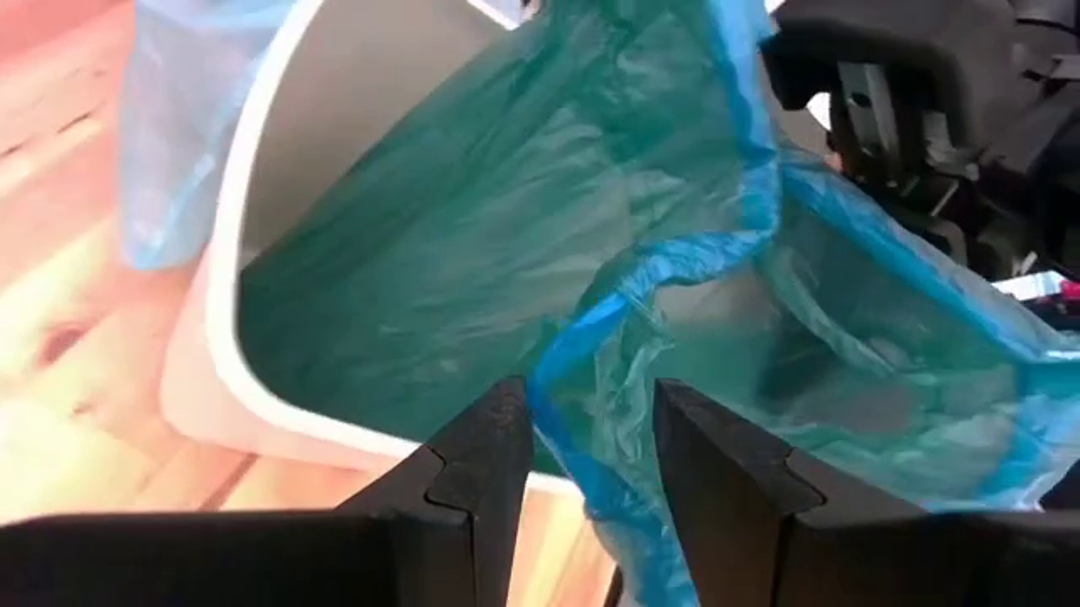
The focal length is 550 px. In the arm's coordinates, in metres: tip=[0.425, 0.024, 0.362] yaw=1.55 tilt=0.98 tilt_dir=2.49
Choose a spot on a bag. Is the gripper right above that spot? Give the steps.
Bag: pixel (205, 39)
Where the gripper would land: (206, 493)
Error right in the picture ≈ -0.077 m
Error up in the picture ≈ 0.217 m
Picture right, in the arm's axes = (cos(yaw), sin(yaw)) = (cos(1.55), sin(1.55)) = (0.021, 1.000)
Picture up, in the arm's axes = (-sin(yaw), cos(yaw)) = (-1.000, 0.021)
Move = error right · picture right + error up · picture up = -0.077 · (0.021, 1.000) + 0.217 · (-1.000, 0.021) = (-0.219, -0.072) m
New position = tip + move = (0.425, 0.024) + (-0.219, -0.072) = (0.206, -0.048) m
Distance to move = √((-0.219)² + (-0.072)²) = 0.231 m
Lined up (within 0.02 m)? 0.231 ≥ 0.02, so no
